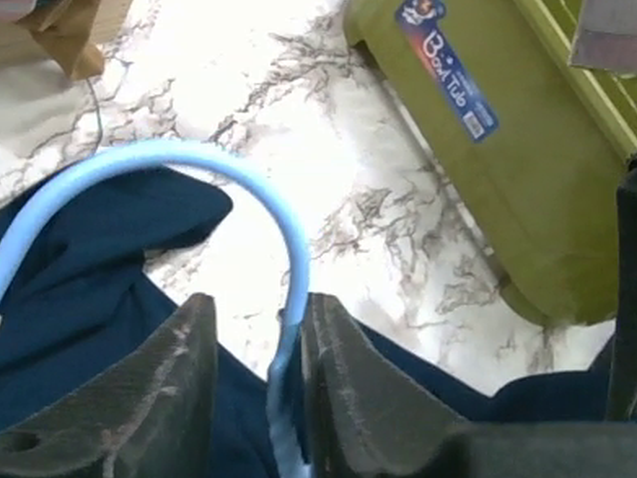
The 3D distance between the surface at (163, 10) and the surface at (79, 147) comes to 143 mm.
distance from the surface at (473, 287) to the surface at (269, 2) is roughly 281 mm
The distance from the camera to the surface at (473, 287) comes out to 546 mm.
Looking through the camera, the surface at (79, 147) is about 423 mm away.
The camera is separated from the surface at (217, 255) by 439 mm.
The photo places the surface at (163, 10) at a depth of 508 mm.
